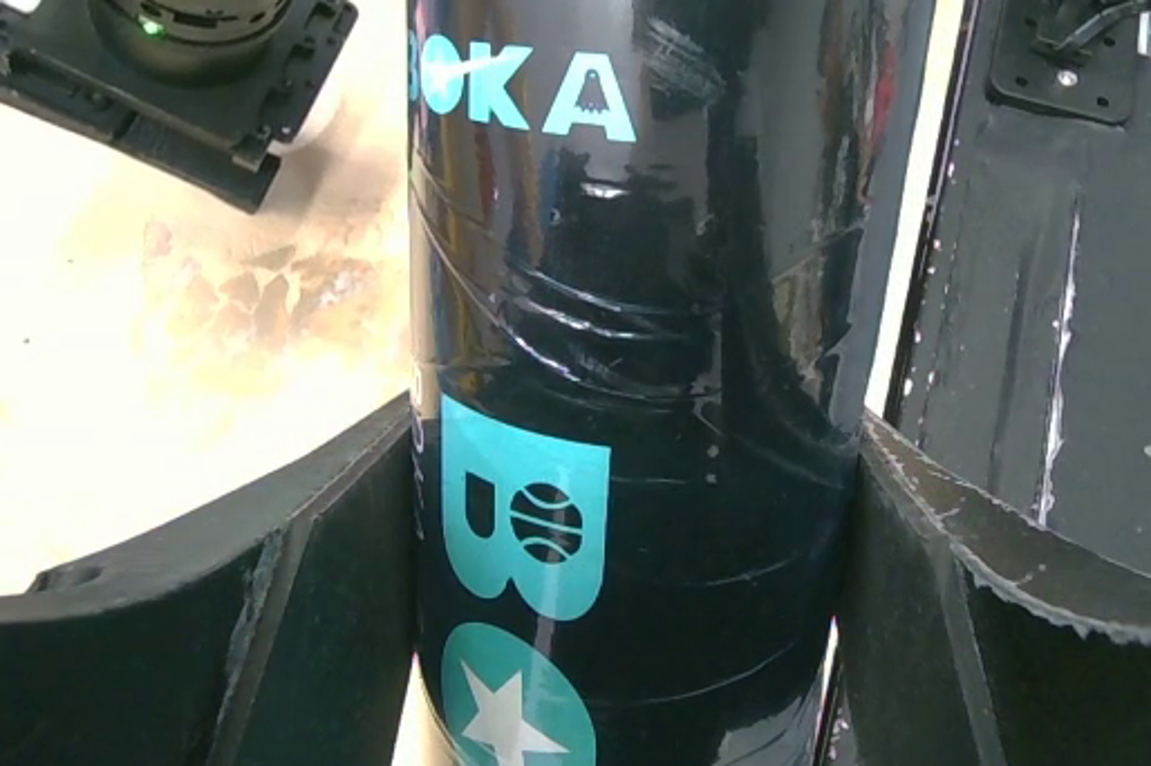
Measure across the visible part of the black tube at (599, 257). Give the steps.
Real size ≈ 5.3 cm
Endpoints: (413, 257), (887, 257)
Size in the image = 887 - 413 = 474 px
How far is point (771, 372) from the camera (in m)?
0.09
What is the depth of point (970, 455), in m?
0.35
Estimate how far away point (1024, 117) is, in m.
0.43
